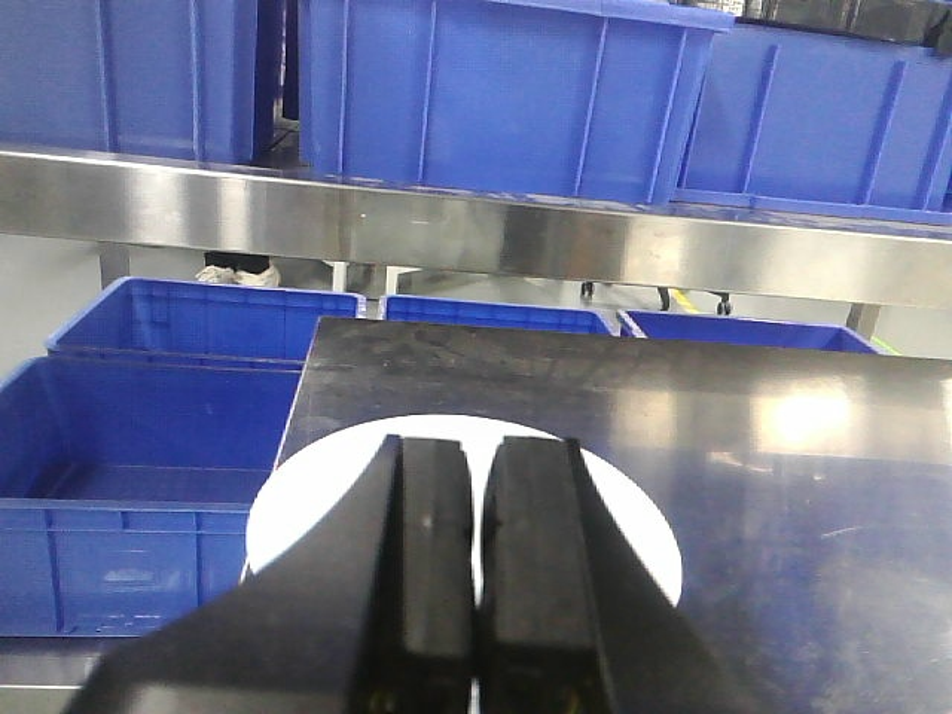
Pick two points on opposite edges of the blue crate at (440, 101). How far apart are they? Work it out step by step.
True size ≈ 31.8 cm
Endpoints: (301, 101), (695, 101)
Size in the image = 695 − 301 = 394 px
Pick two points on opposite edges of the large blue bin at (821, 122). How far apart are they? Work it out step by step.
True size ≈ 16.0 cm
Endpoints: (812, 212), (831, 36)
Size in the image = √((831 − 812)² + (212 − 36)²) = 177 px
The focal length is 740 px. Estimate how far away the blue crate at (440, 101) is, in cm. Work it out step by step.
Depth = focal length × true size ÷ size in the image = 740 × 31.8 ÷ 394 = 59.7 cm
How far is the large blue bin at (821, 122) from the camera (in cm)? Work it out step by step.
Depth = focal length × true size ÷ size in the image = 740 × 16.0 ÷ 177 = 66.9 cm
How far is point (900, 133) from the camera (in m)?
0.71
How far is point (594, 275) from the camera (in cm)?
60.7
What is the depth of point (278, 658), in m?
0.06
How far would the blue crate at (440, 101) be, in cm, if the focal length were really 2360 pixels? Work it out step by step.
Depth = focal length × true size ÷ size in the image = 2360 × 31.8 ÷ 394 = 190.5 cm
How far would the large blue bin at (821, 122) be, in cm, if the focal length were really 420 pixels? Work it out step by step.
Depth = focal length × true size ÷ size in the image = 420 × 16.0 ÷ 177 = 38.0 cm
